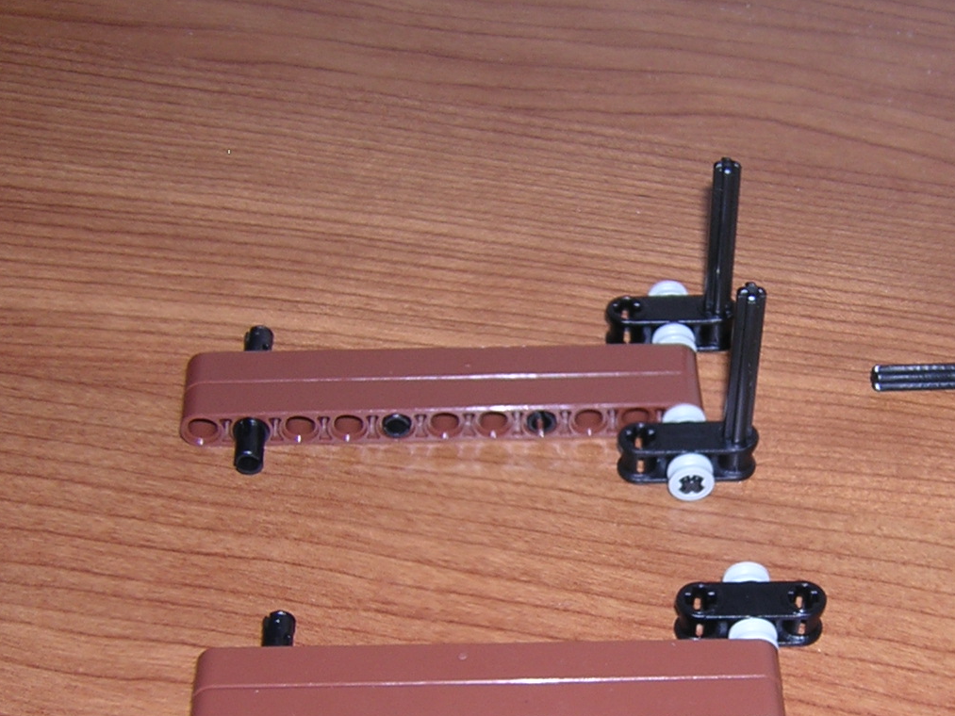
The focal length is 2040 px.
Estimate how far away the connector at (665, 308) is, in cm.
35.6
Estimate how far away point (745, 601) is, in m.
0.32
